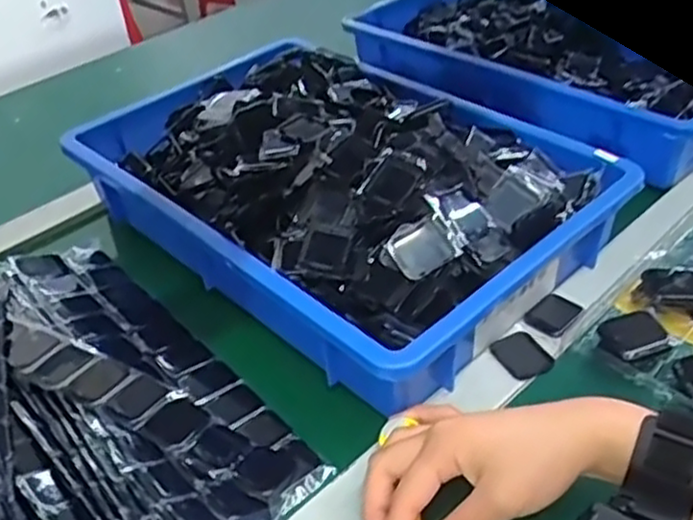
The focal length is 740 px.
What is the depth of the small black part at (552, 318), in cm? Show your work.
Opposite edges: (566, 299), (537, 330)
Real size ≈ 3.1 cm
Size in pixels = √((566 - 537)² + (330 - 299)²) = 42 px
Distance from the camera = focal length × real size / size in pixels = 740 × 3.1 / 42 = 54.6 cm
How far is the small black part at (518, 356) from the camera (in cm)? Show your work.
Opposite edges: (503, 337), (540, 374)
Real size ≈ 3.7 cm
Size in pixels = √((540 - 503)² + (374 - 337)²) = 52 px
Distance from the camera = focal length × real size / size in pixels = 740 × 3.7 / 52 = 52.7 cm
